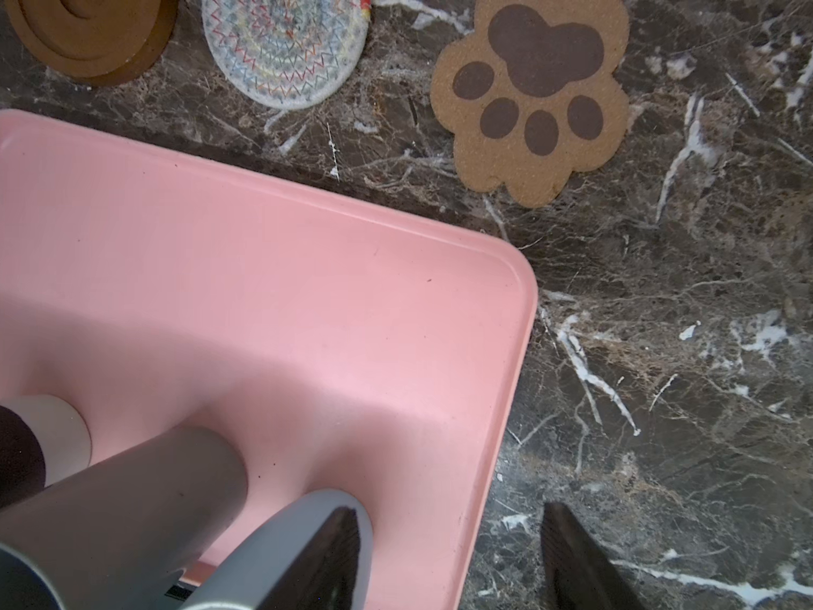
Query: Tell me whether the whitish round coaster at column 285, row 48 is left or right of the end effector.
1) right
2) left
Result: 2) left
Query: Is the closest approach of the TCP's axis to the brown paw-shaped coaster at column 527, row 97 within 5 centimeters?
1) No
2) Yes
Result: 1) No
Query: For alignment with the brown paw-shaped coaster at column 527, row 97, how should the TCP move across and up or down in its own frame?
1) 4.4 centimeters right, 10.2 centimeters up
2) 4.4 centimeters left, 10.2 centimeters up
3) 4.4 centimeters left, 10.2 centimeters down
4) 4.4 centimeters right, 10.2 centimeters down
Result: 1) 4.4 centimeters right, 10.2 centimeters up
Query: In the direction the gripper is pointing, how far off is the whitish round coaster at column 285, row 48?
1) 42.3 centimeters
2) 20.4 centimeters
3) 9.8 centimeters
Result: 2) 20.4 centimeters
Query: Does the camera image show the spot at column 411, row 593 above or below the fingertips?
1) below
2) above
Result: 1) below
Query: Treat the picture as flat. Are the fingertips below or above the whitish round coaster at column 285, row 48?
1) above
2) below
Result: 2) below
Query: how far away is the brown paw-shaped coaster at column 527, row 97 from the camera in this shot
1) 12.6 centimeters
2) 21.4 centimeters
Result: 2) 21.4 centimeters
